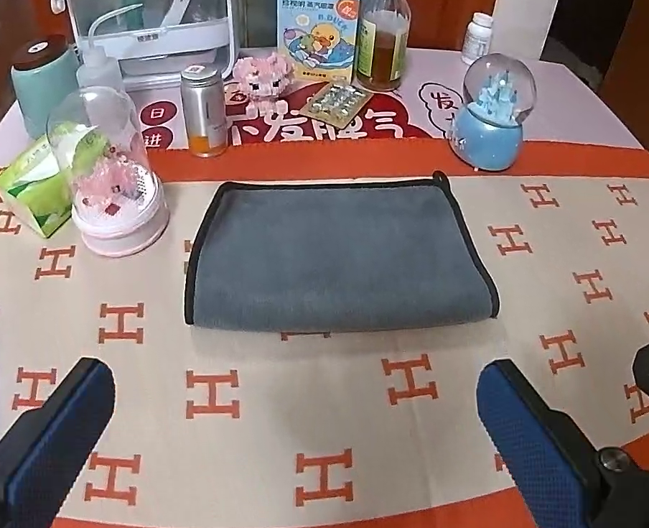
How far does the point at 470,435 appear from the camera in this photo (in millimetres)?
355

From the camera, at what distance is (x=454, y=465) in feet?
1.111

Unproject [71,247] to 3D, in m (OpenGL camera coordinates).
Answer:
(-0.282, 0.016, -0.437)

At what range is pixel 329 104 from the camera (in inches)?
24.46

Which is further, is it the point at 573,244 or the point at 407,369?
the point at 573,244

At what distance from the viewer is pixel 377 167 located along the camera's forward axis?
21.68 inches

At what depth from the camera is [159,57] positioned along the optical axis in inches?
22.54

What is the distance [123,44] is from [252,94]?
0.213 meters

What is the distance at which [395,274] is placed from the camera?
435 millimetres

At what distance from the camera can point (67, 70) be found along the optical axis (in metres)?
0.483

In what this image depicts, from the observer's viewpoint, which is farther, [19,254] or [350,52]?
[350,52]

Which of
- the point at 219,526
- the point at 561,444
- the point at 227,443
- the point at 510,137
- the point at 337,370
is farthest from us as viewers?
the point at 510,137

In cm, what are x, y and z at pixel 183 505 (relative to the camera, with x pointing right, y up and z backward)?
(-10.8, -19.4, -30.1)

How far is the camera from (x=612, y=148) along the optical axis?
646mm

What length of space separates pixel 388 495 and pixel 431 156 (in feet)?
1.399

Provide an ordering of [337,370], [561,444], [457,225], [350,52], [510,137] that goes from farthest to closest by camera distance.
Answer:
[350,52] → [510,137] → [457,225] → [337,370] → [561,444]

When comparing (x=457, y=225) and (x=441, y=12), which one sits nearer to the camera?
(x=457, y=225)

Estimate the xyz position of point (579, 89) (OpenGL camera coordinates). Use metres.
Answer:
(0.548, 0.356, -0.769)

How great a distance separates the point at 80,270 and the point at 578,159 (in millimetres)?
713

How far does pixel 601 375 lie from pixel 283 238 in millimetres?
375

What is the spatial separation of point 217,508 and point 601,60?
3241mm

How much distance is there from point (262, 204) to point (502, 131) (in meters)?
0.316

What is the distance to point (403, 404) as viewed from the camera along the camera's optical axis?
37.1cm
